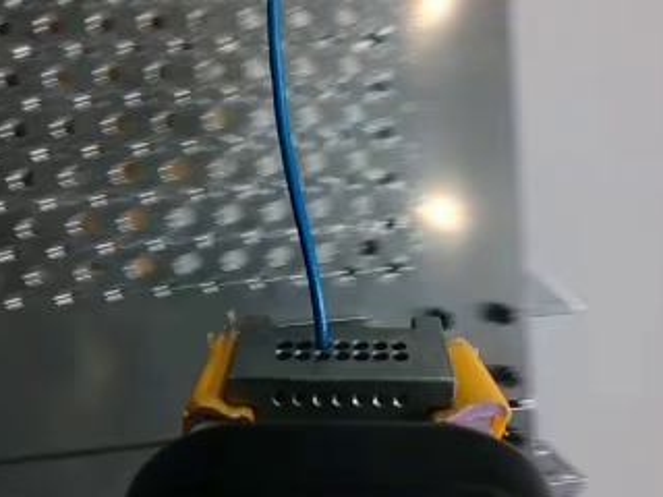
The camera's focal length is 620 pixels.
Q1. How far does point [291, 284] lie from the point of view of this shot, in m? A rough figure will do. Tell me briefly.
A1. Point [291, 284] appears at a camera distance of 0.27 m.

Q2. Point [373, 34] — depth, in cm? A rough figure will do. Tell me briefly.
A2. Seen from the camera, point [373, 34] lies at a depth of 27 cm.

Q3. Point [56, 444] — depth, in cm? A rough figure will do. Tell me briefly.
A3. The estimated depth of point [56, 444] from the camera is 27 cm.

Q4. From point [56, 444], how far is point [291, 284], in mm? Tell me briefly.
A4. Straight-line distance, point [56, 444] to point [291, 284]: 121 mm.

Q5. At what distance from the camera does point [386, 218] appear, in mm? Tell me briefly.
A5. From the viewpoint of this photo, point [386, 218] is 276 mm away.

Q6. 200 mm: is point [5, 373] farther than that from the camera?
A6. Yes

